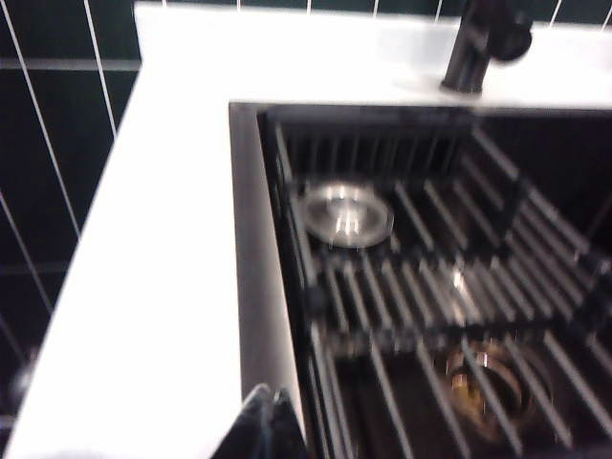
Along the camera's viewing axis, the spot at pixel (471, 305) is 0.330 metres out.
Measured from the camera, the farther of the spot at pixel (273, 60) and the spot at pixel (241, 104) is the spot at pixel (273, 60).
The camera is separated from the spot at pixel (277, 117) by 0.389 metres.
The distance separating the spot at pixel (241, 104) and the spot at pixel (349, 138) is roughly 0.106 metres.
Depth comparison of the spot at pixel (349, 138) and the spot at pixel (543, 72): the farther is the spot at pixel (543, 72).
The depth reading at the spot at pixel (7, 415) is 0.810 metres.
